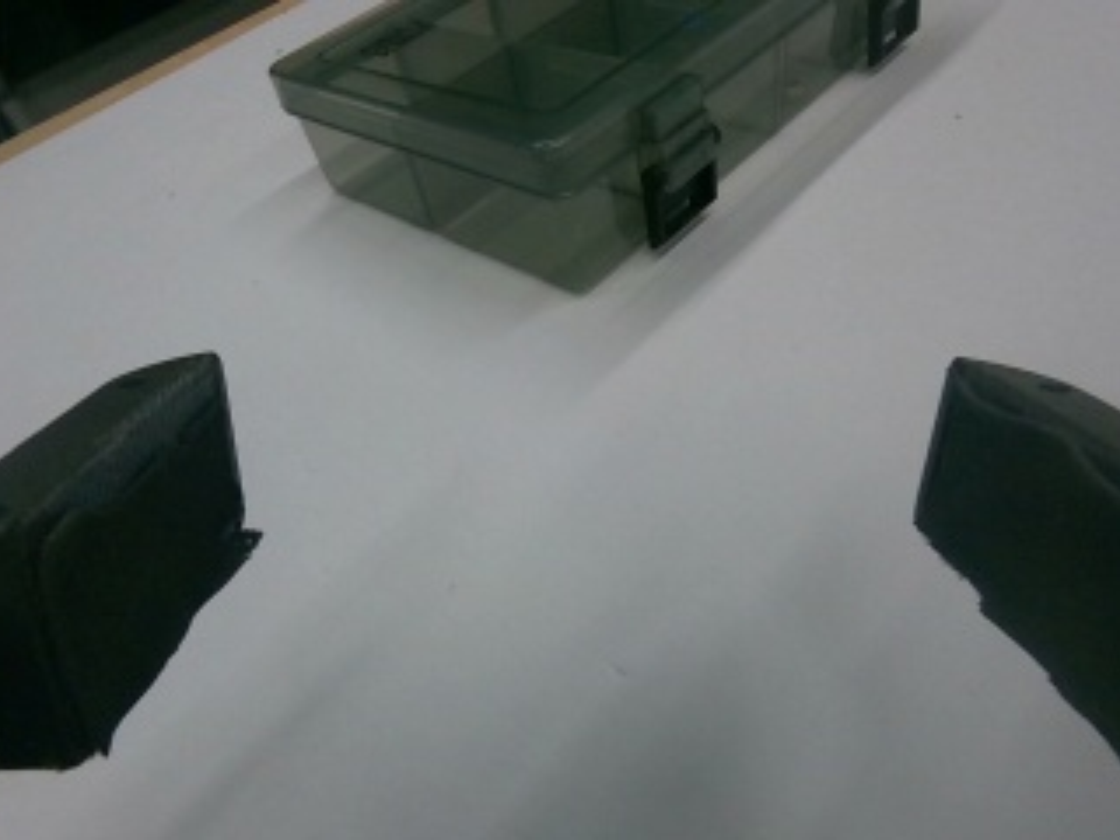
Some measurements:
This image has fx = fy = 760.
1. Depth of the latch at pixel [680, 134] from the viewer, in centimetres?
~19.5cm
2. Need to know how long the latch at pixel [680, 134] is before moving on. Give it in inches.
~1.6in
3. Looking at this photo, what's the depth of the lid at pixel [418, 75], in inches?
~9.2in
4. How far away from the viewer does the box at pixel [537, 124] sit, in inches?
~7.2in
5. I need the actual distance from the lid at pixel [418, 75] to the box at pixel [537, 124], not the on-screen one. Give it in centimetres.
~7.1cm
